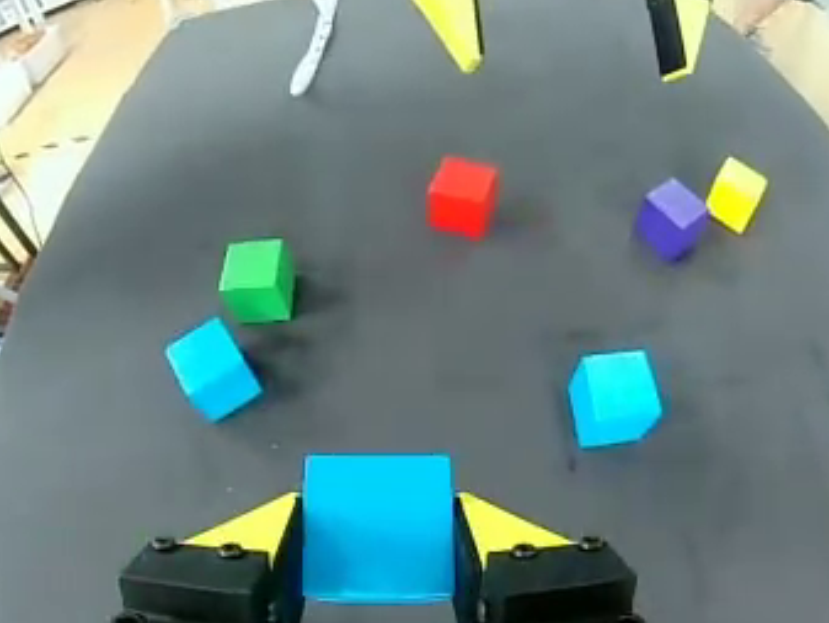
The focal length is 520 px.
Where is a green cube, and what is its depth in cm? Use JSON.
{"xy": [259, 267], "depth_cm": 24.7}
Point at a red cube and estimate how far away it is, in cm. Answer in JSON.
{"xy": [461, 200], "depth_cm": 26.9}
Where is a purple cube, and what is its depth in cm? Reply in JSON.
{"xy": [672, 217], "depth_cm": 24.9}
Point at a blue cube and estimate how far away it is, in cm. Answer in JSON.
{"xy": [210, 365], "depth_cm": 21.6}
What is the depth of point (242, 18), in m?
0.510
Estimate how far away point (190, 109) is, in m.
0.400
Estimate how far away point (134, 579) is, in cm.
6.0
